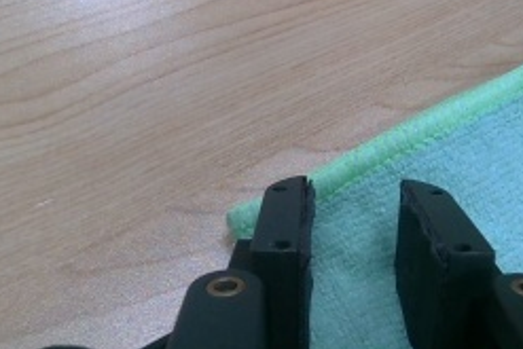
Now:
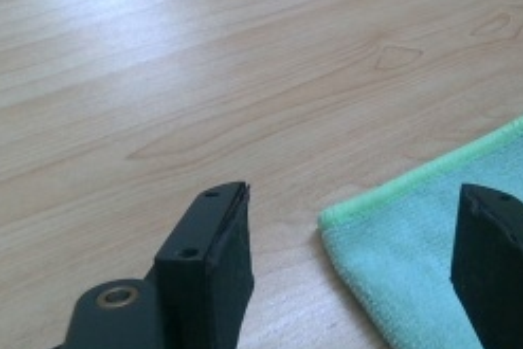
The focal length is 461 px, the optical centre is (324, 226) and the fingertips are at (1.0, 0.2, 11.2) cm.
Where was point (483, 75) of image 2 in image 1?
out of view
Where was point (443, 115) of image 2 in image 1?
[437, 42]
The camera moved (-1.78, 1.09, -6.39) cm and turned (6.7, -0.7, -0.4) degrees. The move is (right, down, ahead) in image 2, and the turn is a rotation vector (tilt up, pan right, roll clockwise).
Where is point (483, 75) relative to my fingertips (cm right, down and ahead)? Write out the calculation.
In image 1: out of view, so can't triangulate
Depth: about 24.0 cm
Right of the camera: about 8.4 cm
Down from the camera: about -8.0 cm
From the fingertips = (right, down, depth) - fingertips = (8.4, -8.0, 24.0) - (1.0, 0.2, 11.2) = (7.4, -8.2, 12.8) cm
Between the fingers? no
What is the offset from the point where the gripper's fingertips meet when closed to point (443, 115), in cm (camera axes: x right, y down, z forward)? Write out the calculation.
In image 1: (437, 42)
Lens distortion: small
Corrected for the turn = (437, 42) rotated by (-6.7, 0.7, 0.4) degrees = (440, 102)
Parallax in y = 102 - 115 = -13 px
Pixels from centre = 102 - 226 = -124 px
Depth = (focal length * move down - pixels from centre * move ahead) / parallax = (461 * 1.09 - (-124) * (-6.39)) / (-13) = (502.49 - 792.36) / (-13) = -289.87 / (-13) = 22.3 cm
Right of the camera = (x - centre x) * depth / focal length = (443 - 324) * 22.3 / 461 = 5.8 cm
Down from the camera = (y - centre y) * depth / focal length = (115 - 226) * 22.3 / 461 = -5.4 cm
From the fingertips = (right, down, depth) - fingertips = (5.8, -5.4, 22.3) - (1.0, 0.2, 11.2) = (4.8, -5.6, 11.1) cm
Between the fingers? no
